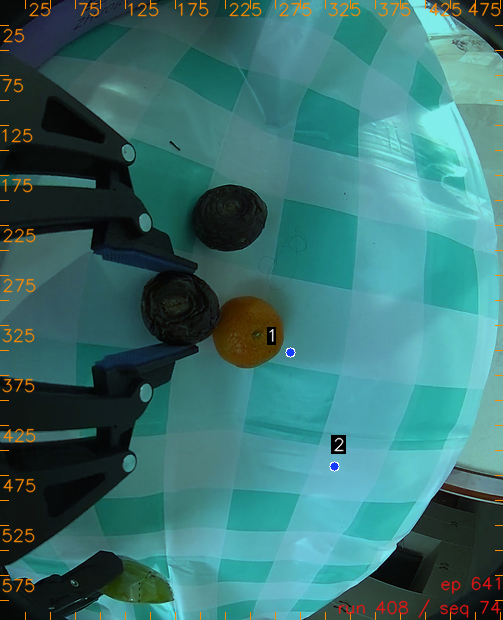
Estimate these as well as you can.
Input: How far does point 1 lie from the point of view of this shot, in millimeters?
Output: 154 millimeters
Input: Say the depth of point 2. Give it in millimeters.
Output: 145 millimeters
